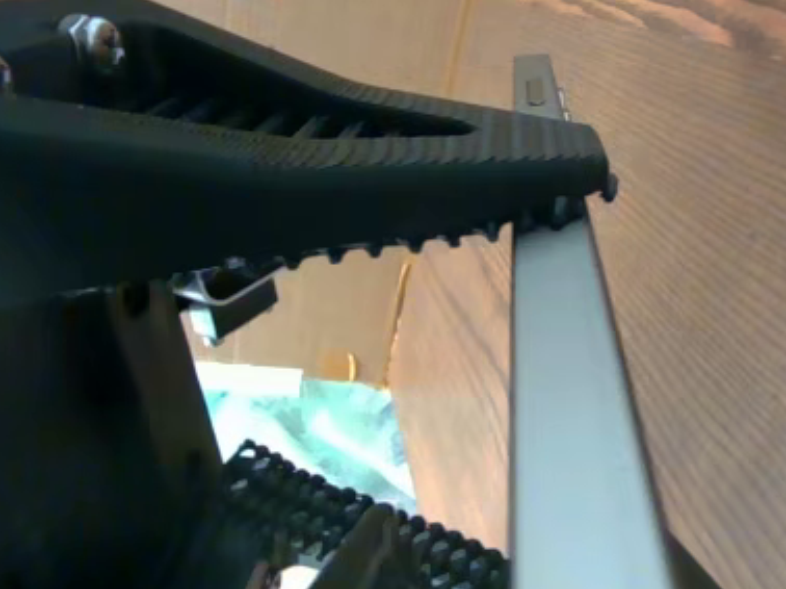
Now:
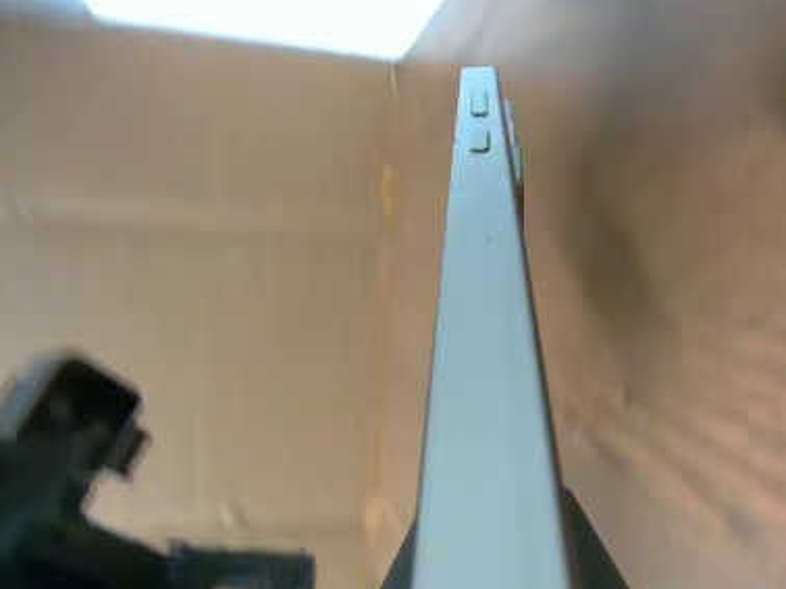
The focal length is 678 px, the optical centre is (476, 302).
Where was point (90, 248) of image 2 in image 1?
out of view
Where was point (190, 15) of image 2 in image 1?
out of view
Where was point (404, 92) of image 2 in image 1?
out of view
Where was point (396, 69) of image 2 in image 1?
out of view
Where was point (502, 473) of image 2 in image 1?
moved
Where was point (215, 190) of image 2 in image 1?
out of view
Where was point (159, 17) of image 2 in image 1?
out of view
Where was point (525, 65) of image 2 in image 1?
out of view
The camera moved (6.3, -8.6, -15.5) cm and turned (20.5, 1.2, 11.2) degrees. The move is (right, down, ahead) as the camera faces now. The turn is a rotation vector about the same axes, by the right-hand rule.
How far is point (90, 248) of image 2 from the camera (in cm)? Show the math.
In image 1: out of view, so can't triangulate
Depth by eye ≈ 76.5 cm
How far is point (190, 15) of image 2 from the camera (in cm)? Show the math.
In image 1: out of view, so can't triangulate
Depth by eye ≈ 73.3 cm
